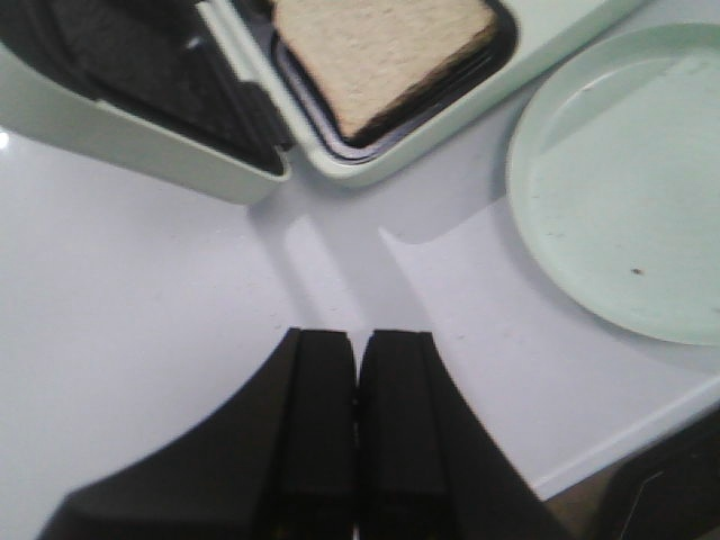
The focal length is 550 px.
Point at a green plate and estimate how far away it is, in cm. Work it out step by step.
Pixel: (613, 163)
Opposite edges: (614, 38), (614, 322)
Span in pixels = 322 - 38 = 284 px
True span ≈ 17.0 cm
Distance = focal length × true span / span in pixels = 550 × 17.0 / 284 = 32.9 cm
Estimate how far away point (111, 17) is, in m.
0.268
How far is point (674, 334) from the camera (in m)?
0.294
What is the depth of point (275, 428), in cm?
7.9
